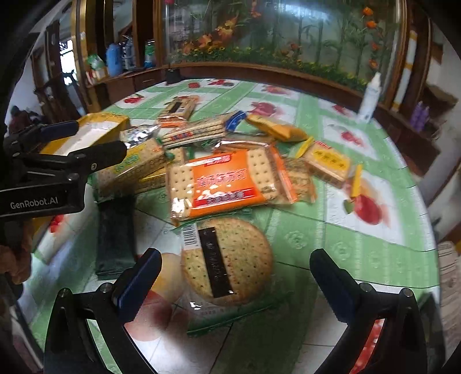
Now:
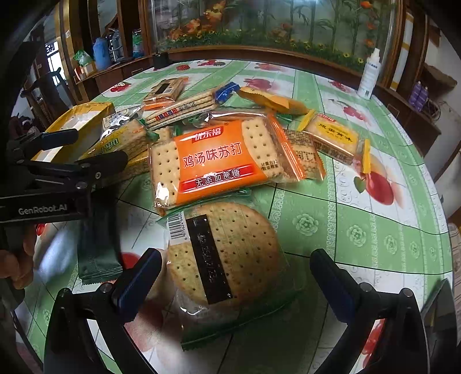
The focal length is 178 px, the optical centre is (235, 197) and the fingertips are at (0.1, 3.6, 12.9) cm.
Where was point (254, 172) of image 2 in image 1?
[255, 194]
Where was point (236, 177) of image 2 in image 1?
[241, 198]
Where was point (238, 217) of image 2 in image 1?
[240, 230]
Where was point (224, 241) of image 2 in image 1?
[228, 249]
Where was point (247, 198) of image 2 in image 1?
[248, 216]
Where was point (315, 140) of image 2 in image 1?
[311, 166]
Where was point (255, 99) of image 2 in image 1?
[260, 127]
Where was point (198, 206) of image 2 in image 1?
[208, 220]
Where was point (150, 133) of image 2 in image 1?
[167, 153]
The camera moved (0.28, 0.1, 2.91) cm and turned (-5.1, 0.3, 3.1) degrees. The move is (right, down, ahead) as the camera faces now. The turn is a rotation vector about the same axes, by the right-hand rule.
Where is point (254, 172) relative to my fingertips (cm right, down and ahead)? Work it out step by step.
Same point in image 1: (255, 194)
Lens distortion: small
With the camera's turn undone = (255, 194) rotated by (5.1, -0.3, -3.1) degrees = (254, 177)
Shift in y = 177 − 172 = 5 px, too small to triangulate
Estimated depth ≈ 12.8 cm
Right of the camera = (x − centre x) × depth ÷ focal length = (254 − 235) × 12.8 ÷ 178 = 1.4 cm
Down from the camera = (y − centre y) × depth ÷ focal length = (172 − 197) × 12.8 ÷ 178 = -1.8 cm
From the fingertips = (right, down, depth) − fingertips = (1.4, -1.8, 12.8) − (0.1, 3.6, 12.9) = (1.3, -5.4, -0.1) cm
Would closing now pinch that exact spot? no
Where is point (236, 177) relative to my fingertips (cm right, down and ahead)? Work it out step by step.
Same point in image 1: (241, 198)
Lens distortion: small
With the camera's turn undone = (241, 198) rotated by (5.1, -0.3, -3.1) degrees = (240, 182)
Shift in y = 182 − 177 = 5 px, too small to triangulate
Estimated depth ≈ 12.8 cm
Right of the camera = (x − centre x) × depth ÷ focal length = (236 − 235) × 12.8 ÷ 178 = 0.1 cm
Down from the camera = (y − centre y) × depth ÷ focal length = (177 − 197) × 12.8 ÷ 178 = -1.4 cm
From the fingertips = (right, down, depth) − fingertips = (0.1, -1.4, 12.8) − (0.1, 3.6, 12.9) = (0.0, -5.0, -0.1) cm
Would closing now pinch that exact spot? no
